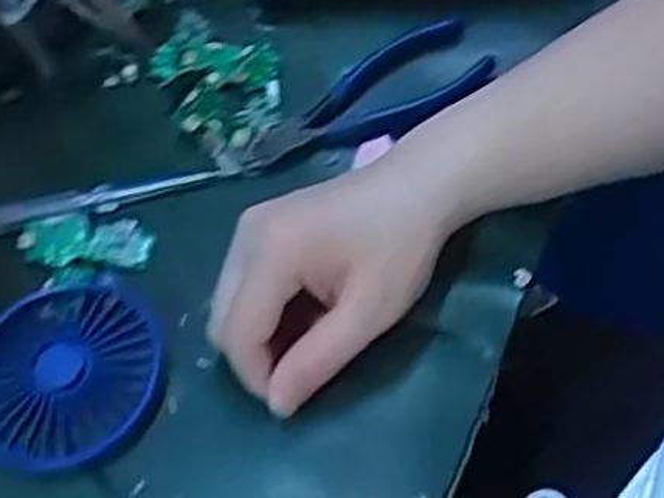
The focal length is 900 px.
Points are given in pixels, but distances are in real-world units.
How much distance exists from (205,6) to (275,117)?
0.311ft

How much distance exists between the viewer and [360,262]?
15.00 inches

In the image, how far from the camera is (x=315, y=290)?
1.242 ft

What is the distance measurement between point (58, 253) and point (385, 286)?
6.75 inches

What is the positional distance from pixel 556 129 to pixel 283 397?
0.175 metres

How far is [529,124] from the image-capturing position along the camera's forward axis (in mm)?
412

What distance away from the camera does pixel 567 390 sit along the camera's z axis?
20.59 inches

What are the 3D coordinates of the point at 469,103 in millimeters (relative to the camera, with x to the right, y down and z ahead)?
(67, -72, 438)

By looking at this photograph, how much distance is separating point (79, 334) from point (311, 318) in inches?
4.55

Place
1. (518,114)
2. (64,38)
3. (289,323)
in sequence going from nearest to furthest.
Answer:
(289,323) → (518,114) → (64,38)

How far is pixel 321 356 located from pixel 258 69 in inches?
7.64

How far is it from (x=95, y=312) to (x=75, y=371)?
3.3 cm

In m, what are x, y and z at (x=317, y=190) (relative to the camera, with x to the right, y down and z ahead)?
(-0.007, -0.027, 0.405)

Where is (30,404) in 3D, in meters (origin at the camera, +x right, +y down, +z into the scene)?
(-0.132, 0.068, 0.405)

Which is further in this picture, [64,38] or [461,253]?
[64,38]

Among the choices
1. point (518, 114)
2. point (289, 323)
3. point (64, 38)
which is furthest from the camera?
point (64, 38)

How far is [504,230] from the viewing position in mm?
439

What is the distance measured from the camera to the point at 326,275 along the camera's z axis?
0.379 m

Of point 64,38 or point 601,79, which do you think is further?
point 64,38

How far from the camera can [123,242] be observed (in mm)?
456

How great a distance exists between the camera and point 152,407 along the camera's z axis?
1.324ft

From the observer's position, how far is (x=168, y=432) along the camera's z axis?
402 mm

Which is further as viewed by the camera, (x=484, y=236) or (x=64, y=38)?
(x=64, y=38)
